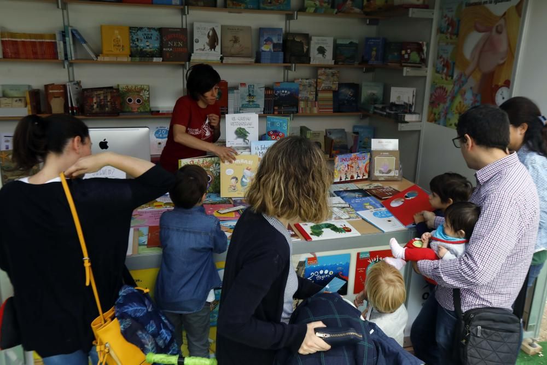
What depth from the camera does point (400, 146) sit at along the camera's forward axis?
483cm

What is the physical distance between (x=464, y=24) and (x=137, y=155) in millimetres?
2996

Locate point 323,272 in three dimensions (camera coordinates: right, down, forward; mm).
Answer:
(275, 495, 2369)

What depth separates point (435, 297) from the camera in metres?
2.07

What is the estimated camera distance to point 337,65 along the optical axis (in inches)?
199

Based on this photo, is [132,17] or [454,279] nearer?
[454,279]

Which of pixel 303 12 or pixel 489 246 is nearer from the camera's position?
pixel 489 246

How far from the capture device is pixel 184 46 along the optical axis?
4.59m

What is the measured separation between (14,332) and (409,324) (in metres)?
2.15

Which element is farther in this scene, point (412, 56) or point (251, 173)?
point (412, 56)

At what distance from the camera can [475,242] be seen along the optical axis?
63.4 inches

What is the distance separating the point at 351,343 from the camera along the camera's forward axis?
1271 mm

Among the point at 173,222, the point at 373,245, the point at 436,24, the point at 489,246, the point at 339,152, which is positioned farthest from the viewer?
the point at 339,152

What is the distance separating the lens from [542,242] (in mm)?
2074

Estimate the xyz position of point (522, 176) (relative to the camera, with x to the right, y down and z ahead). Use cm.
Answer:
(95, -2, 164)

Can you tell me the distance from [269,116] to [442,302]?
1.49 m

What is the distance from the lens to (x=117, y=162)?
1.53 m

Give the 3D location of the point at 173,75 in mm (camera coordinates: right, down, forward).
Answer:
(-1131, -1208, 4863)

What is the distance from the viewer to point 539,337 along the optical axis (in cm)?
296

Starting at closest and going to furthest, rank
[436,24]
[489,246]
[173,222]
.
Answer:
[489,246], [173,222], [436,24]

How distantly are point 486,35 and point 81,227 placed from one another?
3.43 metres

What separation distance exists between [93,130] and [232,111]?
8.91 feet

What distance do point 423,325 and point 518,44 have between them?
7.37 ft
